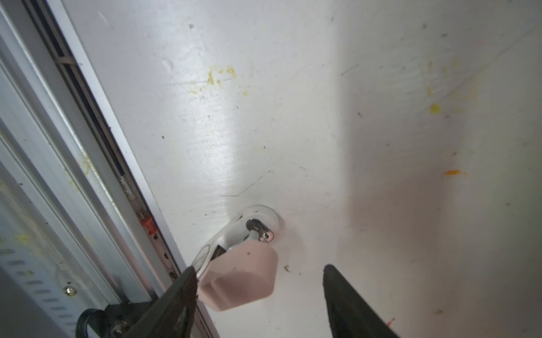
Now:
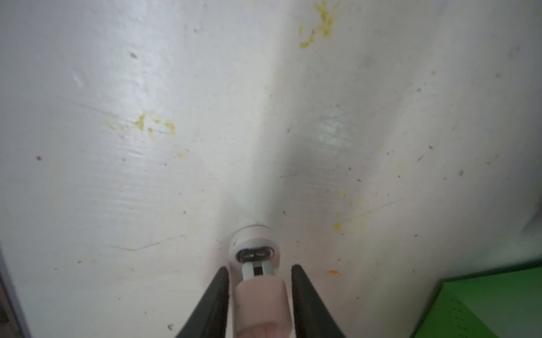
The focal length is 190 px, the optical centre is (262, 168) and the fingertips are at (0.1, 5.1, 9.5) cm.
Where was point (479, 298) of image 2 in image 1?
out of view
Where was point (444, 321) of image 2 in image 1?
out of view
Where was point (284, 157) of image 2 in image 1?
[338, 50]
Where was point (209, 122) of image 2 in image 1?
[258, 52]
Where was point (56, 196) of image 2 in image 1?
[179, 164]
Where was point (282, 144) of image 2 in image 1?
[331, 37]
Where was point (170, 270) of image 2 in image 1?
[269, 208]
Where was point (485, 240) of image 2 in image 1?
out of view
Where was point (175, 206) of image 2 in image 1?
[255, 144]
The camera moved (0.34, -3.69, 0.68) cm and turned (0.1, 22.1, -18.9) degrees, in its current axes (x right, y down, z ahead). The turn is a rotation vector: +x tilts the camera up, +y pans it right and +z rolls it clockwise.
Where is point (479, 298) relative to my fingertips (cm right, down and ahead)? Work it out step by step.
Match in image 1: out of view, so can't triangulate
Depth by eye ~ 13.3 cm
Right of the camera ~ 15.3 cm
Down from the camera ~ 8.5 cm
Offset = (right, down, depth) - fingertips = (15.3, 8.5, 13.3) - (0.1, 5.1, 9.5) = (15.2, 3.4, 3.8) cm
Between the fingers? no
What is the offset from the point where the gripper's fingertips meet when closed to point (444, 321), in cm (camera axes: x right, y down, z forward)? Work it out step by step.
Match in image 1: out of view, so can't triangulate
Depth by eye ~ 14.9 cm
Right of the camera ~ 14.4 cm
Down from the camera ~ 11.2 cm
Offset = (right, down, depth) - fingertips = (14.4, 11.2, 14.9) - (0.1, 5.1, 9.5) = (14.3, 6.1, 5.4) cm
Between the fingers? no
